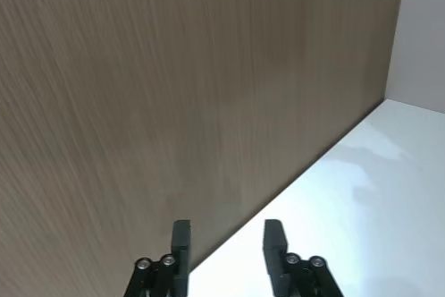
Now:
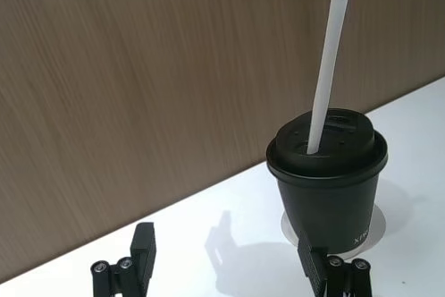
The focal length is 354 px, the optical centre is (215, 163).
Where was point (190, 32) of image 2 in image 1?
[60, 216]
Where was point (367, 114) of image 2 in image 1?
[262, 211]
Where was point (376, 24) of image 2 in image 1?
[266, 131]
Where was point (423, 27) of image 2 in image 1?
[307, 118]
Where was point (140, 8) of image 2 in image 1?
out of view
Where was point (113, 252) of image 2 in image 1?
out of view
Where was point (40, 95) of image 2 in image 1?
out of view
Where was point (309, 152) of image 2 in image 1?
out of view
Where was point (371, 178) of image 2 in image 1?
out of view
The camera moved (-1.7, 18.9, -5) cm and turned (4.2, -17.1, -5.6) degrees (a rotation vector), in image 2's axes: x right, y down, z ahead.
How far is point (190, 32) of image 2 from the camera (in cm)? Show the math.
In image 1: (60, 216)
Lens distortion: small
With the camera's turn undone = (60, 216) rotated by (-4.2, 17.1, 5.6) degrees = (168, 228)
Disparity in y = 228 - 32 = 196 px
Pixels from centre = 228 - 163 = 65 px
Depth = (focal length * move down - pixels from centre * move ahead) / disparity = (354 * 18.9 - 65 * (-5)) / 196 = (6690.6 - (-325)) / 196 = 7015.6 / 196 = 35.8 cm
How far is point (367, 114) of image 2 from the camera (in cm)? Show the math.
In image 1: (262, 211)
Lens distortion: small
With the camera's turn undone = (262, 211) rotated by (-4.2, 17.1, 5.6) degrees = (372, 254)
Disparity in y = 254 - 114 = 140 px
Pixels from centre = 254 - 163 = 91 px
Depth = (focal length * move down - pixels from centre * move ahead) / disparity = (354 * 18.9 - 91 * (-5)) / 140 = (6690.6 - (-455)) / 140 = 7145.6 / 140 = 51.0 cm
